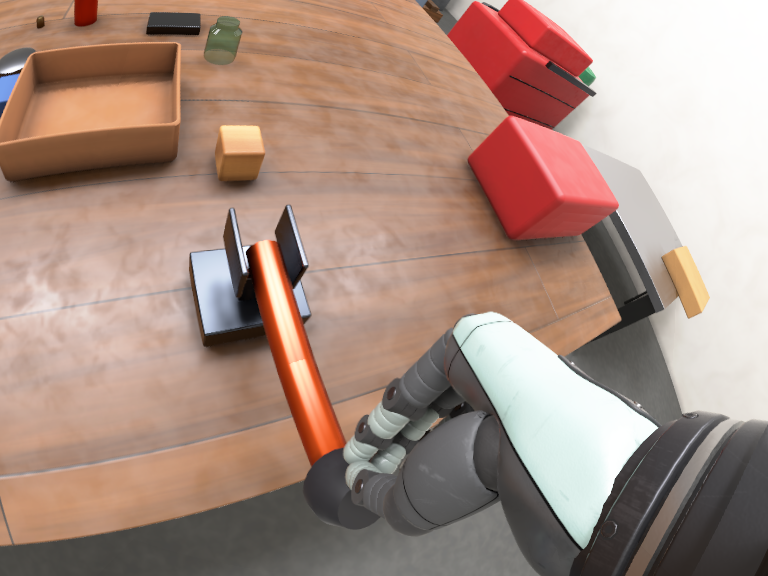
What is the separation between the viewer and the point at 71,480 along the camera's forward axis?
197mm

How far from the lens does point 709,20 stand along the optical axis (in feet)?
5.315

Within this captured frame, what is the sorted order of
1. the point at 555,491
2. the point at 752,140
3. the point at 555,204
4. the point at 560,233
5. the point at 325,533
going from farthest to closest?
the point at 752,140 > the point at 325,533 > the point at 560,233 > the point at 555,204 > the point at 555,491

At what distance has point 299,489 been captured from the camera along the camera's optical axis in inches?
38.66

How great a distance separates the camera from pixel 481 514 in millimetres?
1213

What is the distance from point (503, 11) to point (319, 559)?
273.3cm

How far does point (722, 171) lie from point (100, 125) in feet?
11.473

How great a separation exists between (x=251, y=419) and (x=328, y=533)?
912 millimetres

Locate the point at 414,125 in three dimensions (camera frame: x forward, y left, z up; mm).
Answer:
(619, -54, 290)

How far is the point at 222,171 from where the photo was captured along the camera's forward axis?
14.53 inches

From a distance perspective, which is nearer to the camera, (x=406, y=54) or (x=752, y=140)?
(x=406, y=54)

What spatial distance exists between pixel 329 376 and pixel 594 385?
0.297 m

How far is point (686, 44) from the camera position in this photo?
1.883 meters

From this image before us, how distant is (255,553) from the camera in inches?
32.68

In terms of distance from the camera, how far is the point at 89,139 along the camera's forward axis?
0.272 meters

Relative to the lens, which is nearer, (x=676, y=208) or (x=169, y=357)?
(x=169, y=357)

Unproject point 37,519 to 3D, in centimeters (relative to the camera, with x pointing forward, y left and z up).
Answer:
(16.3, 28.1, -18.8)

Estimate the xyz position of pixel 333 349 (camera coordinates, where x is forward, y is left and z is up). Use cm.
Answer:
(36.8, 5.1, -6.2)

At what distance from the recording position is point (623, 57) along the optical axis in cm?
240.8

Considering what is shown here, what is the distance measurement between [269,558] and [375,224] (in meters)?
0.993

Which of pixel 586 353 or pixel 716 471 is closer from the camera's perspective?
pixel 716 471

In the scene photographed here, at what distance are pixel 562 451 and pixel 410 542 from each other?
1284 mm

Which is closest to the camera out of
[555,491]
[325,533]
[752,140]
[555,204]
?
[555,491]
